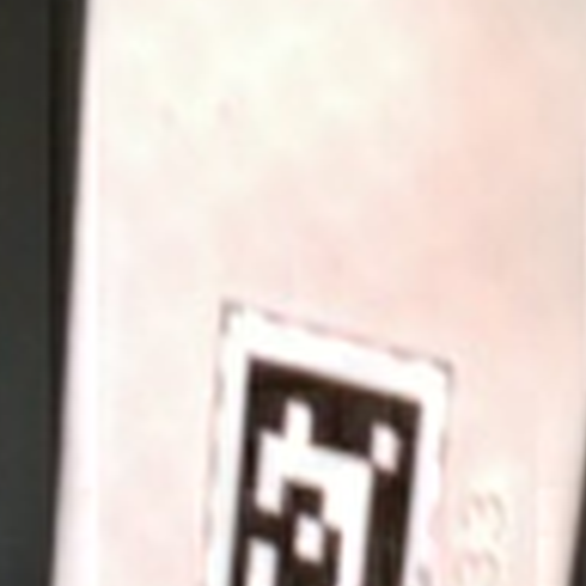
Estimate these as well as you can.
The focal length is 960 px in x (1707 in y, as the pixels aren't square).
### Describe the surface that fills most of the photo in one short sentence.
It is a pale, pinkish-white surface that looks smooth and slightly blurry.

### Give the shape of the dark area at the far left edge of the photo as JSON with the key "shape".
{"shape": "tall narrow strip"}

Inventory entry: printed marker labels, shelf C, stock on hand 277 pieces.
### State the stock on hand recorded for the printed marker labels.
277 pieces

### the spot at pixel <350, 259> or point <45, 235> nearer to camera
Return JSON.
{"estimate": "spot at pixel <350, 259>"}

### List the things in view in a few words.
Black-and-white patterned marker, pale pinkish panel, faint digits, dark strip

